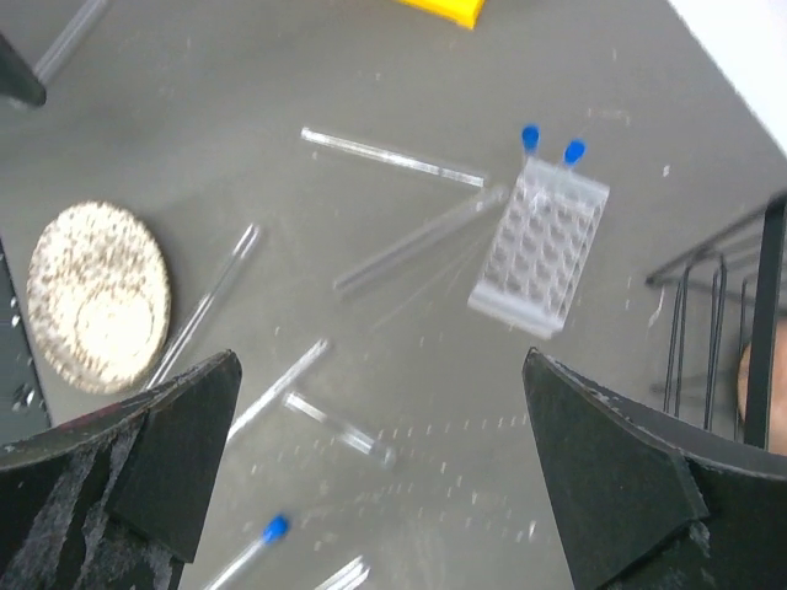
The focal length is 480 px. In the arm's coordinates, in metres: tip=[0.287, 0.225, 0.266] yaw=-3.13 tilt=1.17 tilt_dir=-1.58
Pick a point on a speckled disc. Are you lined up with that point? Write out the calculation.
Speckled disc: at (96, 282)
Where the gripper would land if it went straight down: (369, 416)
Gap right in the picture ≈ -0.236 m
Gap up in the picture ≈ 0.109 m
Picture right, in the arm's axes = (cos(yaw), sin(yaw)) = (cos(-3.13), sin(-3.13)) = (-1.000, -0.012)
Picture up, in the arm's axes = (-sin(yaw), cos(yaw)) = (0.012, -1.000)
Move = gap right × picture right + gap up × picture up = -0.236 × (-1.000, -0.012) + 0.109 × (0.012, -1.000) = (0.237, -0.106) m
Goal = tip + move = (0.287, 0.225) + (0.237, -0.106) = (0.524, 0.119) m
Distance to move = √(0.237² + (-0.106)²) = 0.260 m
Lined up (within 0.02 m)? 0.260 ≥ 0.02, so no
